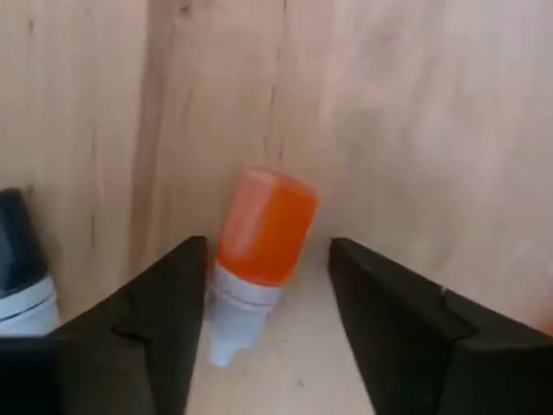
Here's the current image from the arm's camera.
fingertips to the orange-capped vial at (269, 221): 18mm.
